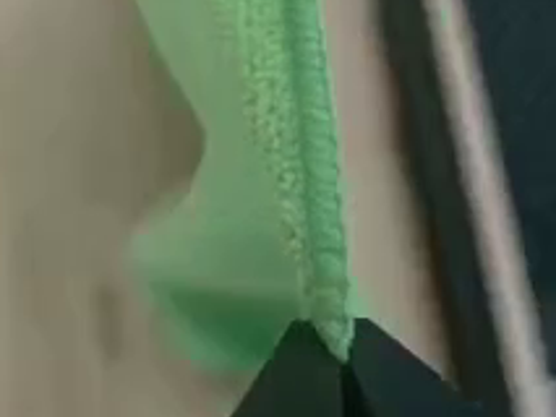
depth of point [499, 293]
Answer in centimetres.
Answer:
38.1
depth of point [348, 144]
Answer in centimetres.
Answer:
39.4
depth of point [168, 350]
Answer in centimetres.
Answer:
34.4
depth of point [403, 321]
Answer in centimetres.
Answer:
37.8
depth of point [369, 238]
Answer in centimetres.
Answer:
38.4
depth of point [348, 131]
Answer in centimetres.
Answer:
39.6
